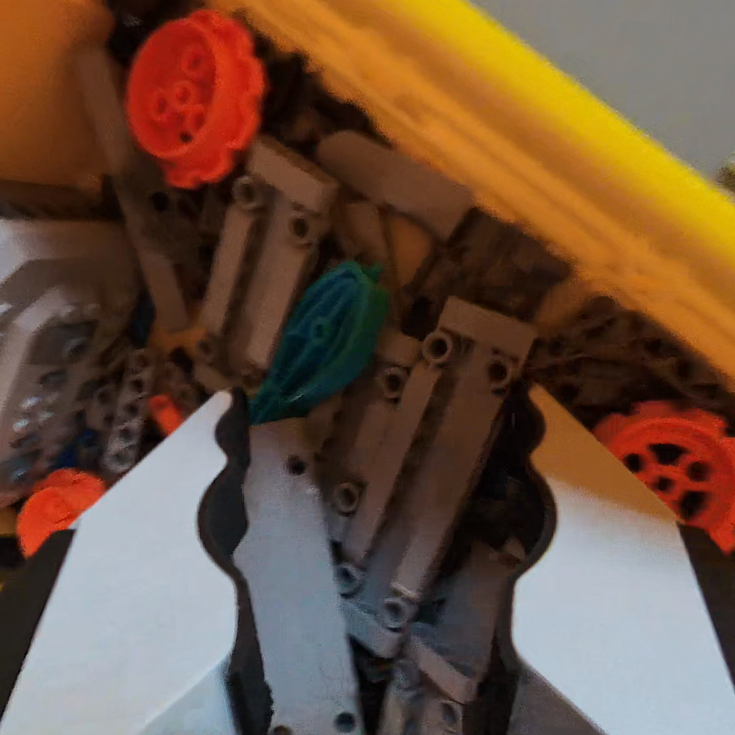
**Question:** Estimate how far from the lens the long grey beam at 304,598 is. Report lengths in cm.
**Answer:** 14.3cm.

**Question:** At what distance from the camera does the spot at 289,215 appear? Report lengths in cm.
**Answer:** 15.3cm.

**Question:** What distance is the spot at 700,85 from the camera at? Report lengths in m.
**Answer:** 0.143m.

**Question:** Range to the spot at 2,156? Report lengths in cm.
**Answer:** 15.9cm.

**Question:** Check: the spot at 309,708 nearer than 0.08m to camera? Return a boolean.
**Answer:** False

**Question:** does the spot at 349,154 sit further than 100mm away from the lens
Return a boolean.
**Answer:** True

